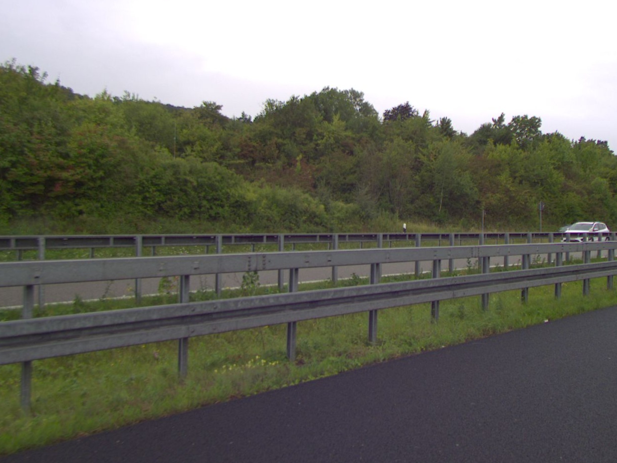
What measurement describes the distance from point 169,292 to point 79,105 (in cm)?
1856

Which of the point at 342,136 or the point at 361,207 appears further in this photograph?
the point at 342,136

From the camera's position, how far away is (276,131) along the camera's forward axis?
193 feet

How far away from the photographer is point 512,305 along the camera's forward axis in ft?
28.7

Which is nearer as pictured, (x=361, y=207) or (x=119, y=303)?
(x=119, y=303)

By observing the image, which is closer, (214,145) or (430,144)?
(214,145)

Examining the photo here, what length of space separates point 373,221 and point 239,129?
36025mm

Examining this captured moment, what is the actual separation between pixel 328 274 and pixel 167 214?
14.3 m

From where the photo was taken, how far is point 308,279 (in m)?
11.8

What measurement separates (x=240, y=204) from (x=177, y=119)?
3731cm

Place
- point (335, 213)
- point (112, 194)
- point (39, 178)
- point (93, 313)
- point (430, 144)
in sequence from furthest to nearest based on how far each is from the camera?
point (430, 144), point (335, 213), point (112, 194), point (39, 178), point (93, 313)

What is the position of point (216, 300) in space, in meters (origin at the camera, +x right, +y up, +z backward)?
(-1.53, -1.11, -8.42)

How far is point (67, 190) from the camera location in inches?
784

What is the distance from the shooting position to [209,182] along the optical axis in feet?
77.2

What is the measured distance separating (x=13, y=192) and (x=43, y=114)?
3.19m

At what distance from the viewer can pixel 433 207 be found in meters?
56.6

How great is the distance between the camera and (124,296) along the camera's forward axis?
27.1 feet

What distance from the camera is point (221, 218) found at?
23.9 metres

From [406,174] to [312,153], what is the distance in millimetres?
11614

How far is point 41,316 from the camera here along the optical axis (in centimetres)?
703

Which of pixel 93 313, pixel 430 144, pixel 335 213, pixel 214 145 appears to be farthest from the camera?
pixel 430 144

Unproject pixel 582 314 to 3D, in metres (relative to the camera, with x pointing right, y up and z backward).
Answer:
(4.65, -1.35, -8.15)

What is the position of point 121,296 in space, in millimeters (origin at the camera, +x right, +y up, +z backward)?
(-3012, -1005, -8248)
